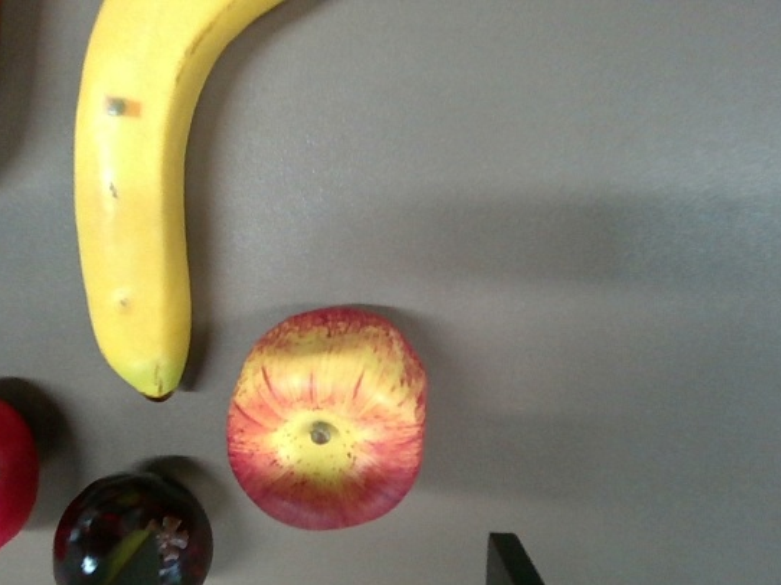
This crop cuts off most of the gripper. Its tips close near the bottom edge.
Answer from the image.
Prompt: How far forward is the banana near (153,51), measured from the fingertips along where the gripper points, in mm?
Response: Roughly 26 mm

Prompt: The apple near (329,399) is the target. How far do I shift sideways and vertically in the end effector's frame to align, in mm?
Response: 2 mm right, 48 mm up

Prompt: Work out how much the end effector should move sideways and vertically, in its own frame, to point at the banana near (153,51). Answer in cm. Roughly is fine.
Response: 5 cm left, 16 cm up

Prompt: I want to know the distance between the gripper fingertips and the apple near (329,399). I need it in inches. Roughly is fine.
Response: Roughly 2 in

